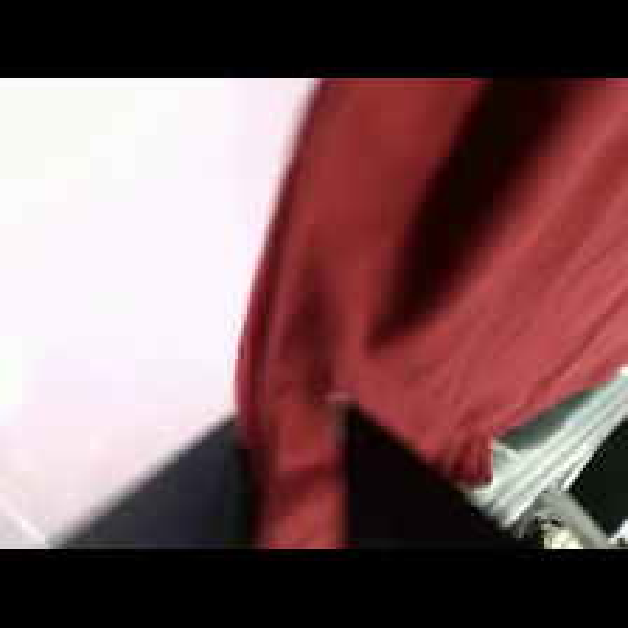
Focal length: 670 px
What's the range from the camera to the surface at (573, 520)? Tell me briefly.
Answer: Approximately 27.2 in.
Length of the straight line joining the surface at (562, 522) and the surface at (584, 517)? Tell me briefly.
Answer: Looks like 1.4 in.
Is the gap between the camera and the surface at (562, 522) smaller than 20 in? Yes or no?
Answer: No
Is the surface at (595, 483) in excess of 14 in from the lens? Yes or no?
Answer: Yes
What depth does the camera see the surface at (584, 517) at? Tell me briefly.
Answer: Approximately 28.0 in.
